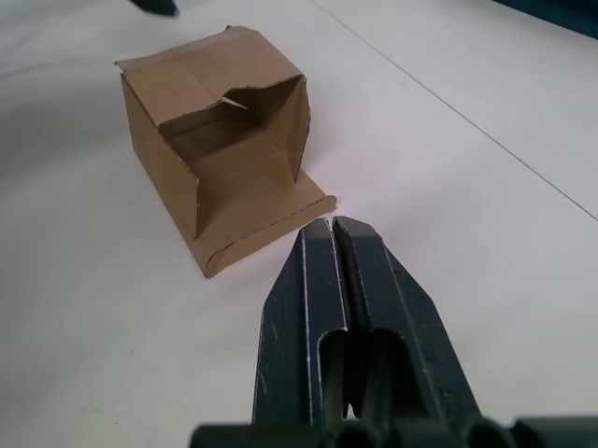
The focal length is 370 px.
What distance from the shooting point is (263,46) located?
243 mm

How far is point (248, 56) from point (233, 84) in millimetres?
32

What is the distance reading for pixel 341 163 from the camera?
0.906 feet

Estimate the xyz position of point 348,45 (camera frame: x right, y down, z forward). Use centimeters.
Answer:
(5.2, -17.9, 37.3)

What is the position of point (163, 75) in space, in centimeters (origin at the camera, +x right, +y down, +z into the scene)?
(-8.0, -8.7, 22.0)

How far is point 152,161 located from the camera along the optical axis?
0.762ft

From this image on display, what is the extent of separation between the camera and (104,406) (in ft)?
0.571

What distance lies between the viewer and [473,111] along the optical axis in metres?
0.316

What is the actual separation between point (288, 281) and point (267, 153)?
0.681 ft

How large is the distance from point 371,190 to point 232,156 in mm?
103

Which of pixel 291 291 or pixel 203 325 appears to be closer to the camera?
pixel 291 291

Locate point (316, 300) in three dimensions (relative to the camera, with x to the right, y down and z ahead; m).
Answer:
(0.003, 0.014, 0.064)

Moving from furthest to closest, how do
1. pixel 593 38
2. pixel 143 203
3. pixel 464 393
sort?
1. pixel 593 38
2. pixel 143 203
3. pixel 464 393

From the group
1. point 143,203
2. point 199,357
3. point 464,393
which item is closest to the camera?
point 464,393

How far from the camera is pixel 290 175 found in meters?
0.255

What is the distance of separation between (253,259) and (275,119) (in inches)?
4.04

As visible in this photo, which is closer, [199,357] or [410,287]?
[410,287]

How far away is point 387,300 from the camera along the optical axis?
0.063m

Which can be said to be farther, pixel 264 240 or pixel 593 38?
pixel 593 38

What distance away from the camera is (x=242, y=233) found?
22.4cm

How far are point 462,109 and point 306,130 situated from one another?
0.551 feet

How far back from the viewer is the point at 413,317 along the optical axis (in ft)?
0.204

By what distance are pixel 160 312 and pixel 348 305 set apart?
0.543 feet
